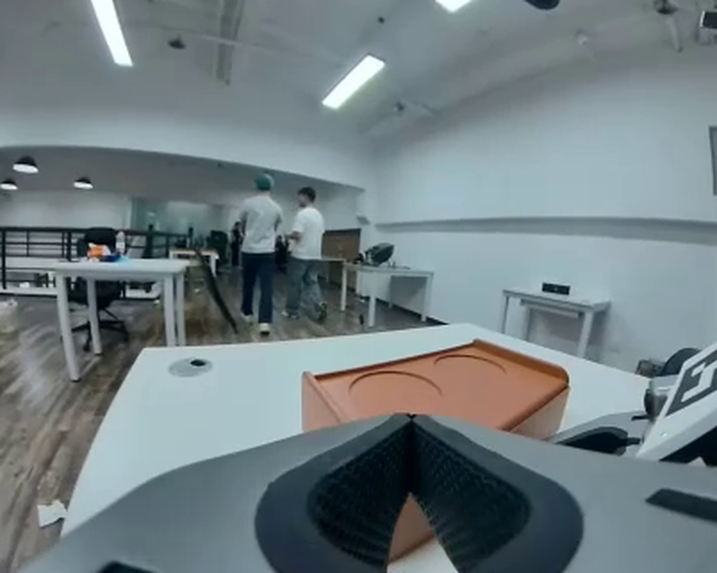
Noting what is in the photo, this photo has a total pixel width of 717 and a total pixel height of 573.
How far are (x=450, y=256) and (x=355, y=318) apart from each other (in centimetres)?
149.2

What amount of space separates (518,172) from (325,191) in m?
4.244

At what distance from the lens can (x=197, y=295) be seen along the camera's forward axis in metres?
3.959

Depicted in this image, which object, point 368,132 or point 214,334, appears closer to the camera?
point 214,334

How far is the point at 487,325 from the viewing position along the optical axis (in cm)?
280.0

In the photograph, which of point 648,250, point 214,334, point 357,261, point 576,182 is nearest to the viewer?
point 648,250

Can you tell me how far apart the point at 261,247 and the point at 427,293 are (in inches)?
85.94

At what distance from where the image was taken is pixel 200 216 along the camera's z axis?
4.936m

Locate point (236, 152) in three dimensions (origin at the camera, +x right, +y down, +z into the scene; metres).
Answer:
(-1.826, -1.920, 3.635)

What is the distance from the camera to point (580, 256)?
6.166ft

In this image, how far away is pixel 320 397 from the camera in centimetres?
19.8

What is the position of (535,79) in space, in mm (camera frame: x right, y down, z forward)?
(1744, -2183, 1987)

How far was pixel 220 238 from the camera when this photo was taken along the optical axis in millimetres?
5251

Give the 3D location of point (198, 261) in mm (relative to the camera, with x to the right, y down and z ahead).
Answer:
(-1602, -243, 2579)

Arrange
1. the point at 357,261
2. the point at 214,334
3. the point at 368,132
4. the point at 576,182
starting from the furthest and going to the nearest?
the point at 368,132 > the point at 357,261 > the point at 214,334 > the point at 576,182

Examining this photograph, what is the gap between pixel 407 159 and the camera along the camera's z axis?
387.7cm

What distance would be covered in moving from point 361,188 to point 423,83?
6.965 feet

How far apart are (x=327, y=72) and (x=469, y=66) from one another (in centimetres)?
183.4

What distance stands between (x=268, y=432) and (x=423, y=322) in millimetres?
3498

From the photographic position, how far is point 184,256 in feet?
13.327

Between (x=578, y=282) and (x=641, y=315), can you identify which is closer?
(x=641, y=315)

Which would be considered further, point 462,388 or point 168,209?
point 168,209

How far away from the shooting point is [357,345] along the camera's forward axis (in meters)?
0.537
